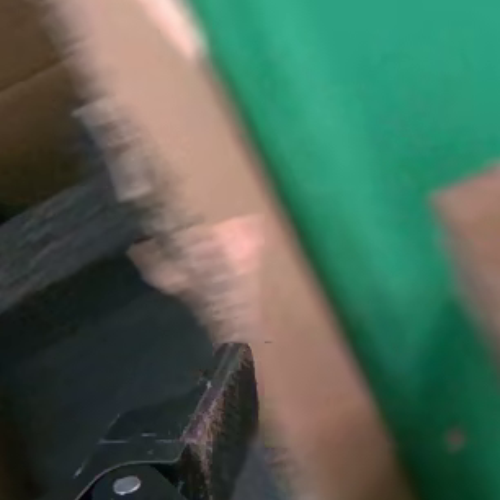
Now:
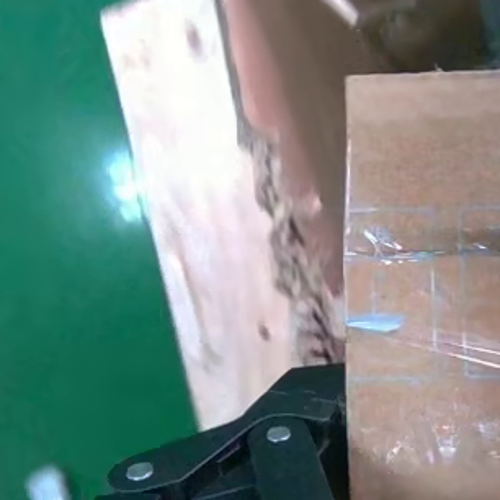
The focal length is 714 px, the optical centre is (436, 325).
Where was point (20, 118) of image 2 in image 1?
out of view
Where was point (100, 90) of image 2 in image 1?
out of view
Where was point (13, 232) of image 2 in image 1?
out of view
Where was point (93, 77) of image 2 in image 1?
out of view
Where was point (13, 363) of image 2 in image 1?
out of view
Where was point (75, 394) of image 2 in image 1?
out of view
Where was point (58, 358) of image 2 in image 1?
out of view
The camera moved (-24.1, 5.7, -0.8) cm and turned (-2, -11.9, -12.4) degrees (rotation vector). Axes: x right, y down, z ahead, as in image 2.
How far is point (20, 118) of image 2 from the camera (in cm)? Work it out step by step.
Match in image 1: out of view, so can't triangulate
Depth ≈ 51.9 cm
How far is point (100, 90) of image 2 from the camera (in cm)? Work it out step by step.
Match in image 1: out of view, so can't triangulate
Depth ≈ 50.5 cm
